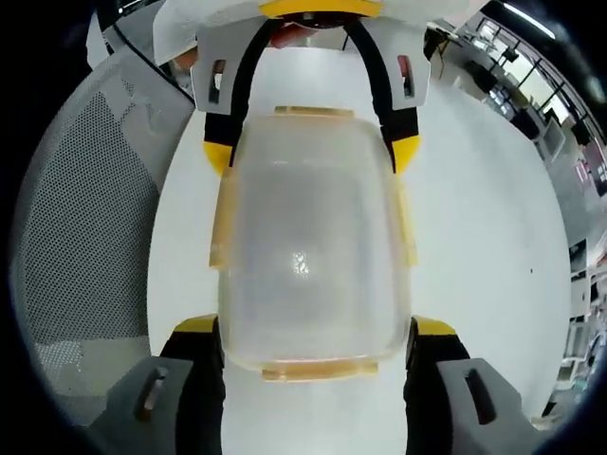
What's the difference between how far pixel (x=425, y=187) is and how far pixel (x=432, y=303) is from the camera? No need to be exact.
Pixel (x=425, y=187) is farther by 41mm.
Tell me the distance from the viewpoint to pixel (x=280, y=367). No need to be exact.
Roughly 105mm from the viewpoint.
I want the one farther from the camera, pixel (x=201, y=151) or pixel (x=383, y=102).
It would be pixel (x=201, y=151).
How far from the camera would you say pixel (x=380, y=112) is? No need to be exact.
About 102mm from the camera.
Quick check: how far is pixel (x=380, y=112) from pixel (x=172, y=213)? No need to be exact.
I get 212mm.
